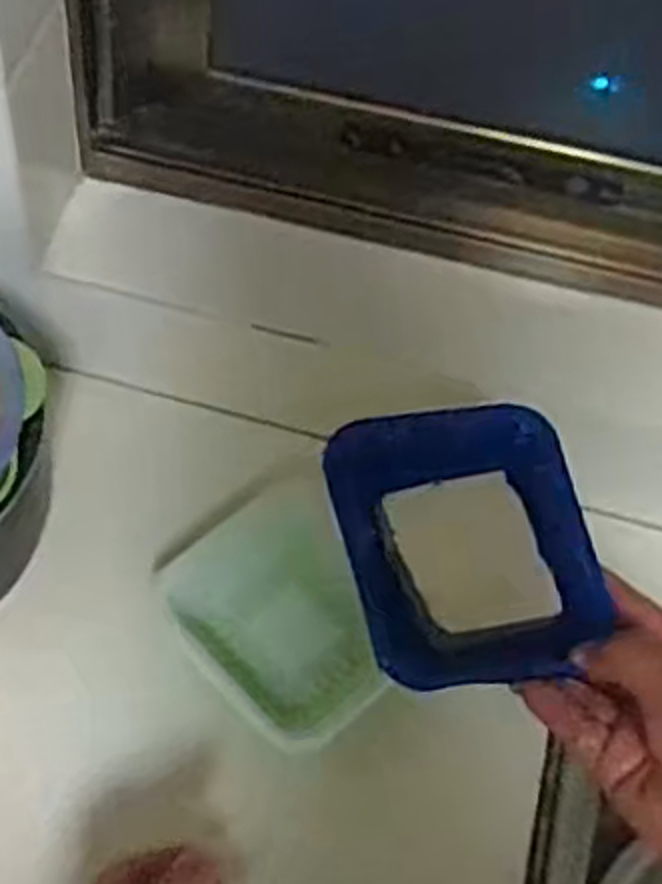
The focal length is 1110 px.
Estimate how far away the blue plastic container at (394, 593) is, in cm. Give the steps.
Edge pixels: (430, 410), (511, 686)
Physical span ≈ 14.5 cm
Span in pixels = sqrt((511 - 430)^2 + (686 - 410)^2) = 288 px
Distance from the camera = focal length * physical span / span in pixels = 1110 * 14.5 / 288 = 55.9 cm
